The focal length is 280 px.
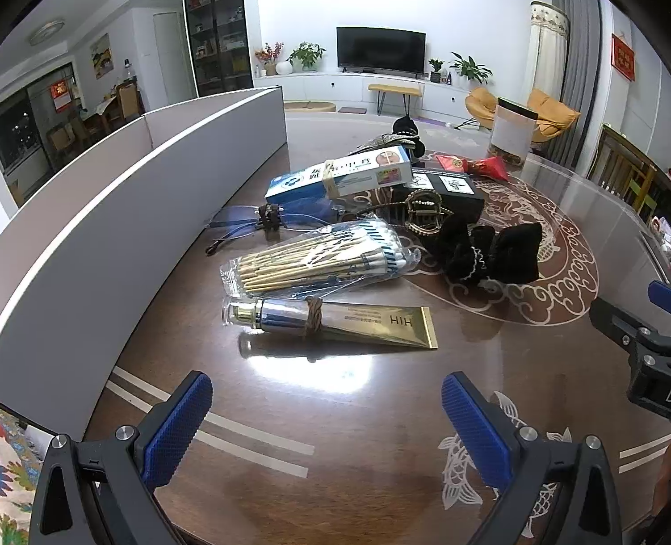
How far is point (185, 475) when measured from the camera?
11.1 cm

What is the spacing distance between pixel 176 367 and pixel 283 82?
3.327 meters

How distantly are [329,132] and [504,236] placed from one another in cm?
40.3

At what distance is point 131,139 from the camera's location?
0.379 metres

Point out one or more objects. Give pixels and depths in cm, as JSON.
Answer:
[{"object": "grey box", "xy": [108, 218], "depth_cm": 13.9}]

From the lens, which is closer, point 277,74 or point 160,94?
point 277,74

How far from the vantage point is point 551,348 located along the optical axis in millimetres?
170

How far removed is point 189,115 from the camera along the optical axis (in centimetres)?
39.3

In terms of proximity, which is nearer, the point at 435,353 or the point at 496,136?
the point at 435,353

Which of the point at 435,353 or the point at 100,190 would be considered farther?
the point at 100,190

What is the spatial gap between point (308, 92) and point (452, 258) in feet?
10.353

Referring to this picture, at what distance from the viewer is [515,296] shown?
8.14 inches

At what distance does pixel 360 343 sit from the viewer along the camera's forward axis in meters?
0.179

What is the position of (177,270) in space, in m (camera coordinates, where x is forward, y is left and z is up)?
(0.228, 0.148, 0.005)

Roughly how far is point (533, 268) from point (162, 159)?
0.305 metres

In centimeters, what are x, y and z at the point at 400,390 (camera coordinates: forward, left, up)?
(15.6, -4.1, -7.2)

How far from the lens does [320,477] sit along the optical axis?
0.119 m

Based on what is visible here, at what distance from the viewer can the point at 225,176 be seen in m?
0.285
